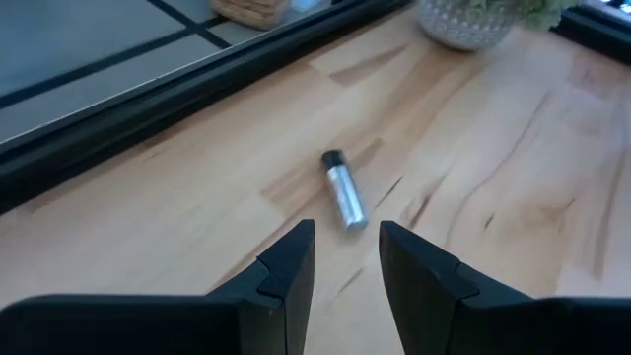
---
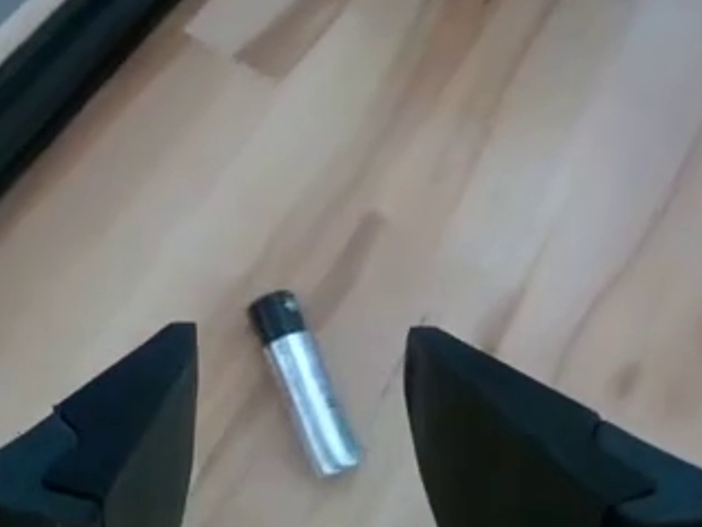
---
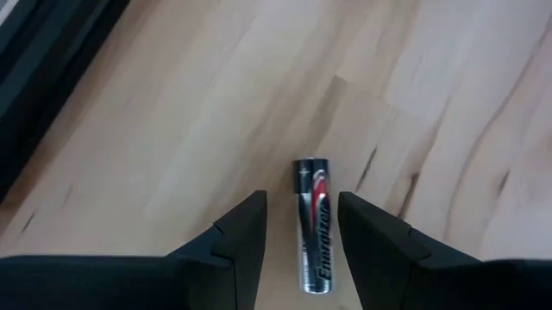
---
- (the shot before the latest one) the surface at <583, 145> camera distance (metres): 0.244
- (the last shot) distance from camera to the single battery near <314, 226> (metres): 0.102
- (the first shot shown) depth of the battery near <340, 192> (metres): 0.172
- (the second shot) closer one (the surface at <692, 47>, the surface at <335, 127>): surface at <335, 127>
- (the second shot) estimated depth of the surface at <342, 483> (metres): 0.187
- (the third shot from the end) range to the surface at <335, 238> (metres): 0.166
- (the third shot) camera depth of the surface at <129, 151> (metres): 0.113
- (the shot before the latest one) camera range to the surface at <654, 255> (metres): 0.230
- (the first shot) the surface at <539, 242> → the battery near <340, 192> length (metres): 0.123
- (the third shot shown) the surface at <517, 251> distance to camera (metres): 0.116
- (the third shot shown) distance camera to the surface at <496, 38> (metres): 0.127
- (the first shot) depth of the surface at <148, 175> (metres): 0.170
